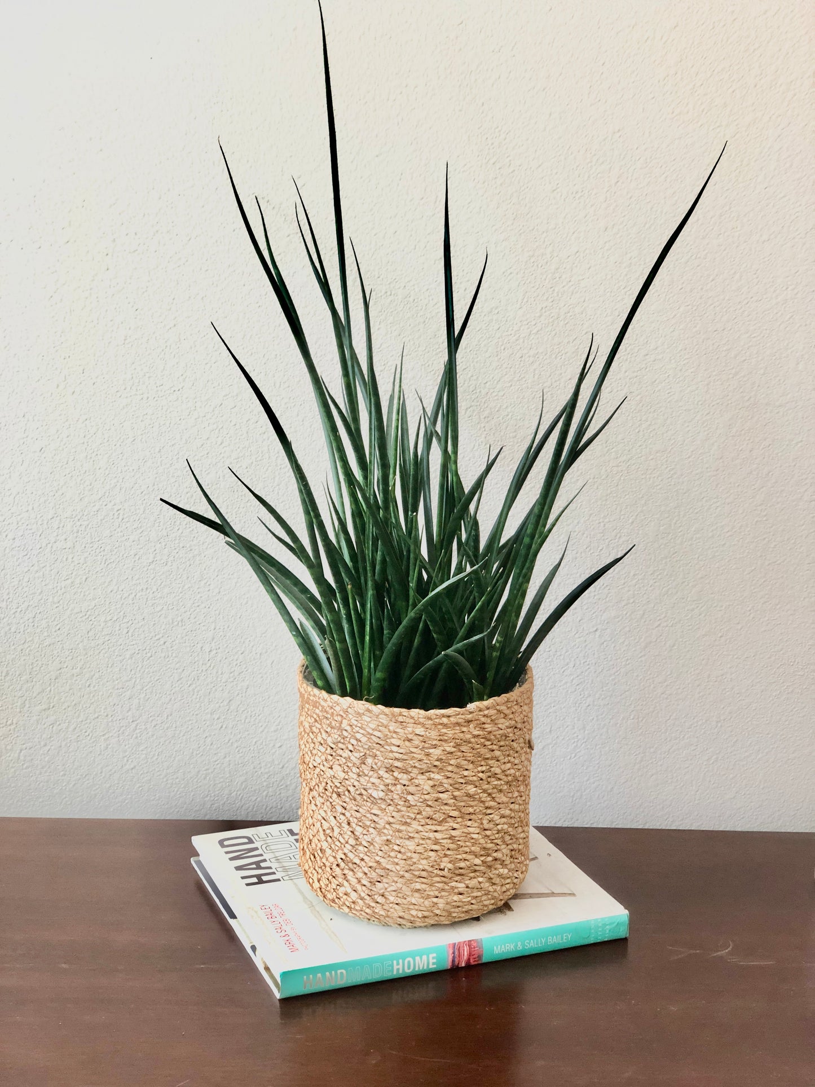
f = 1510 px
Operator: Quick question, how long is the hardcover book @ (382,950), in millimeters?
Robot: Looks like 312 millimeters.
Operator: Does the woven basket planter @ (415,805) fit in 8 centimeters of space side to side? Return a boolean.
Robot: false
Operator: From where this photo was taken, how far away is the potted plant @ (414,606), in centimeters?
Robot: 109.0 centimeters, roughly.
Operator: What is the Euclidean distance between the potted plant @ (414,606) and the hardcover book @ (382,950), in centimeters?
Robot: They're about 25.3 centimeters apart.
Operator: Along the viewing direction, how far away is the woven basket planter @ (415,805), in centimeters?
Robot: The camera is 109.6 centimeters from the woven basket planter @ (415,805).
